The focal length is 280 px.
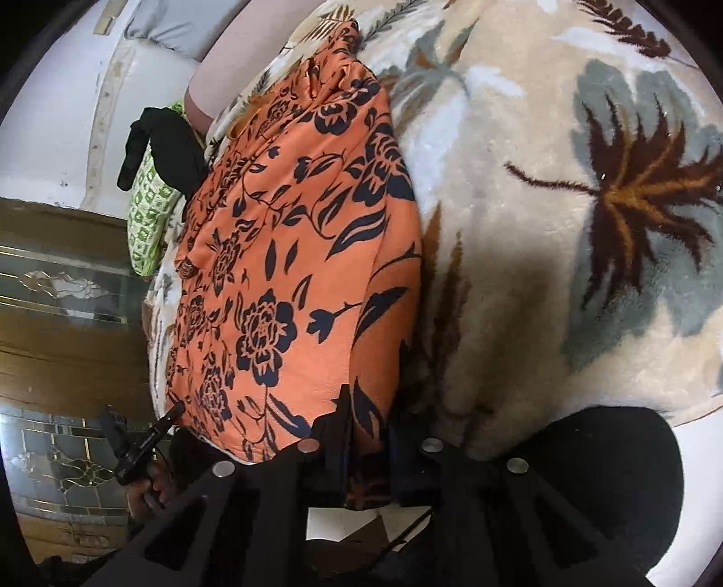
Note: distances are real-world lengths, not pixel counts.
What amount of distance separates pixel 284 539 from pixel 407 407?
0.086m

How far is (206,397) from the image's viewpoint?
257 mm

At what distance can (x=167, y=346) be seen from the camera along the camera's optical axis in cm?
50.0

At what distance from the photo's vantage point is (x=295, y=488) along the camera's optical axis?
6.1 centimetres

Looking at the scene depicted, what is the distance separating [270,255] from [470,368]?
0.560 feet

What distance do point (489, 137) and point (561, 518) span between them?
0.146 meters

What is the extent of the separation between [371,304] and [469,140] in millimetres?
95

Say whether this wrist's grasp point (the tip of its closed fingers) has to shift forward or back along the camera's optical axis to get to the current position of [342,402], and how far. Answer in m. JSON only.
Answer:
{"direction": "back", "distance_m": 0.022}

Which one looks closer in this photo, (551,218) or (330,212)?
(551,218)

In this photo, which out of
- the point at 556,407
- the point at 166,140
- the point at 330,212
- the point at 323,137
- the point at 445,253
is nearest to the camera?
the point at 556,407

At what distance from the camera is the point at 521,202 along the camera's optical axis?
0.092 m

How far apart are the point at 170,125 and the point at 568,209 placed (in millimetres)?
923

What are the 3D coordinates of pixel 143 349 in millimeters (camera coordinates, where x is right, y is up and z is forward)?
(-1096, -157, 1042)

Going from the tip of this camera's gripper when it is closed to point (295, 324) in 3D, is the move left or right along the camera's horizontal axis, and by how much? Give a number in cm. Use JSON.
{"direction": "left", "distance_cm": 4.5}

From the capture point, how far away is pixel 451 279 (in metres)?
0.115

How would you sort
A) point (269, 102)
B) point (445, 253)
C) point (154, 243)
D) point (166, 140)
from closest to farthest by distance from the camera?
point (445, 253)
point (269, 102)
point (166, 140)
point (154, 243)

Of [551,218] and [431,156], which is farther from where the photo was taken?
[431,156]

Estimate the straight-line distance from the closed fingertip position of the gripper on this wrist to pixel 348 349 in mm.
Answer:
27

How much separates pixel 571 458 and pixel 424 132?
176 mm

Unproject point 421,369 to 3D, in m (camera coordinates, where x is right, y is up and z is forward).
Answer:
(0.024, -0.023, 0.120)

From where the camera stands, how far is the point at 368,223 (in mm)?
142

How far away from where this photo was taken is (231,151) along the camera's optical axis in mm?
383

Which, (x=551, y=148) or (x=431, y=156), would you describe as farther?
(x=431, y=156)

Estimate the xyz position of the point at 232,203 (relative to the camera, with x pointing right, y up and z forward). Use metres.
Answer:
(-0.140, 0.120, 0.250)

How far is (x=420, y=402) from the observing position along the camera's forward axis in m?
0.118

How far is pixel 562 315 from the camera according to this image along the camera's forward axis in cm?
8.2

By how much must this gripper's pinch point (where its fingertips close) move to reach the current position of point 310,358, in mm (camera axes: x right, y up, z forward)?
(-34, 13, 29)
